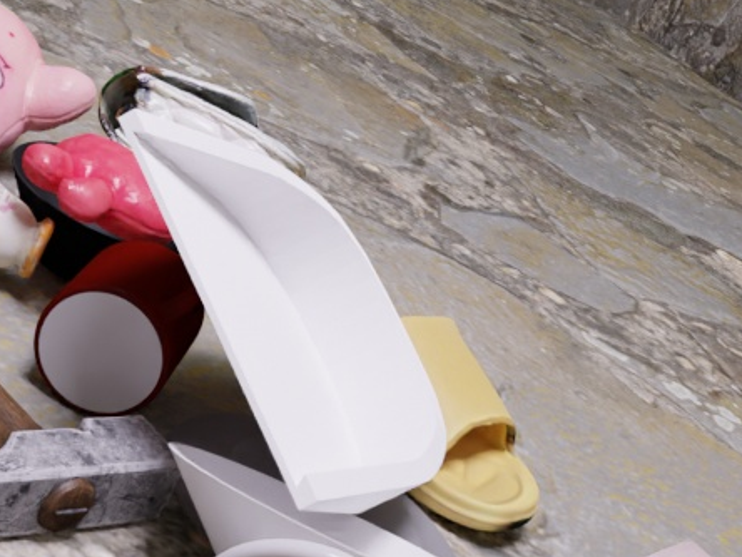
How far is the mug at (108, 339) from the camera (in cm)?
81.4
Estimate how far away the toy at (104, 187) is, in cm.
87.5
